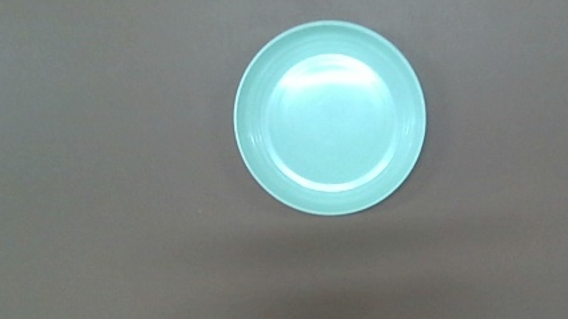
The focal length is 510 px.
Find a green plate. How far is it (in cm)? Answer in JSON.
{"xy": [330, 119], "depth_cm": 54.7}
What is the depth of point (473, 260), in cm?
57.9
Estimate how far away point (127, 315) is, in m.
0.59
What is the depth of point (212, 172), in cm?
56.2
